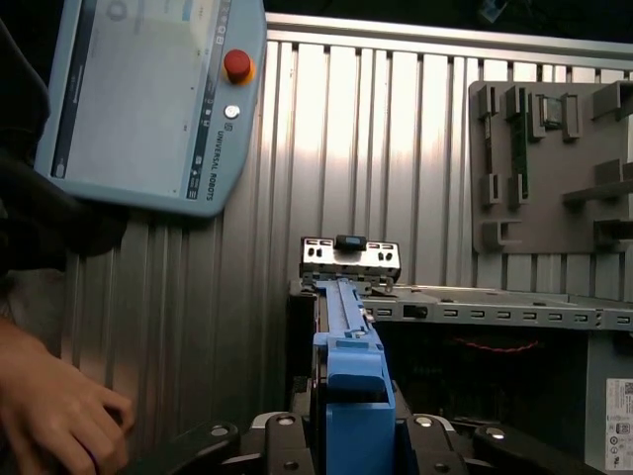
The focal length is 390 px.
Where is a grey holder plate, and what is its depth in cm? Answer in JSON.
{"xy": [553, 168], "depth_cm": 49.0}
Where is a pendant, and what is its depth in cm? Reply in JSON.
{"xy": [147, 95], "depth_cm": 44.2}
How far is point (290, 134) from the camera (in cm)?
48.1
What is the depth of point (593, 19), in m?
1.382
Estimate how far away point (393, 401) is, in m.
0.116
